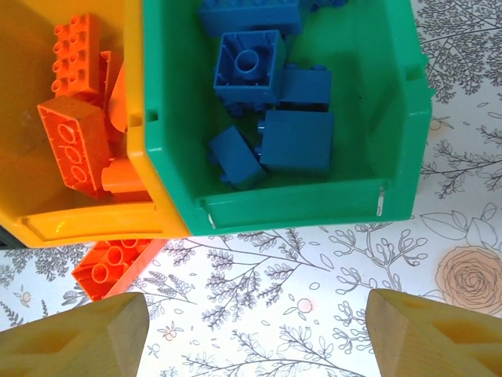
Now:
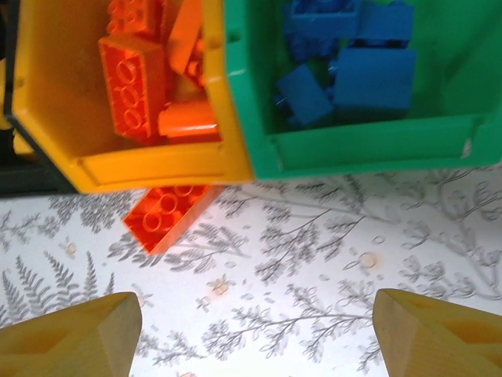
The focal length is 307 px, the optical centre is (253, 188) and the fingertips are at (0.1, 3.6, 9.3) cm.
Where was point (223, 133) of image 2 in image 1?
[154, 197]
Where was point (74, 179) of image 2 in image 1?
[20, 236]
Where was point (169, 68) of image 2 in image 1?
[111, 126]
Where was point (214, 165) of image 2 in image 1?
[152, 222]
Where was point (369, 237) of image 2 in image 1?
[305, 283]
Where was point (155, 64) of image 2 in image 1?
[95, 125]
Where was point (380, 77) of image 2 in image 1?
[302, 139]
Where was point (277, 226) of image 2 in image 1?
[221, 273]
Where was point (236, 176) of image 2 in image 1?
[173, 232]
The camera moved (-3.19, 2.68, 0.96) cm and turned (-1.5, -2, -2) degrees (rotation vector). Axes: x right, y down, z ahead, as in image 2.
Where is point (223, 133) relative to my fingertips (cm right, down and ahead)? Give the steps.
In image 1: (154, 197)
Lens distortion: small
Without the rotation = (154, 197) rotated by (1.5, 2, 2) degrees = (166, 186)
Shift in x = 166 - 223 = -57 px
Pixels from centre = 166 - 253 = -87 px
Depth = (focal length * move right - pixels from centre * move ahead) / shift = (307 * (-3.19) - (-87) * 0.96) / (-57) = (-979.33 - (-83.52)) / (-57) = -895.81 / (-57) = 15.7 cm
Right of the camera = (x - centre x) * depth / focal length = (223 - 253) * 15.7 / 307 = -1.5 cm
Down from the camera = (y - centre y) * depth / focal length = (133 - 188) * 15.7 / 307 = -2.8 cm
Offset = (right, down, depth) - fingertips = (-1.5, -2.8, 15.7) - (0.1, 3.6, 9.3) = (-1.6, -6.4, 6.4) cm
Would closing now pinch that exact spot? no
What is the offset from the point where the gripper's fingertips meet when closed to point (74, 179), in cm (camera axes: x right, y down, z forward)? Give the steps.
In image 1: (20, 236)
Lens distortion: small
Without the rotation = (20, 236) rotated by (1.5, 2, 2) degrees = (36, 219)
Shift in y = 219 - 179 = 40 px
Pixels from centre = 219 - 188 = 31 px
Depth = (focal length * move down - pixels from centre * move ahead) / shift = (307 * 2.68 - 31 * 0.96) / 40 = (822.76 - 29.76) / 40 = 793 / 40 = 19.8 cm
Right of the camera ~ -11.7 cm
Down from the camera ~ -0.6 cm
Offset = (right, down, depth) - fingertips = (-11.7, -0.6, 19.8) - (0.1, 3.6, 9.3) = (-11.8, -4.2, 10.5) cm
Would closing now pinch that exact spot? no
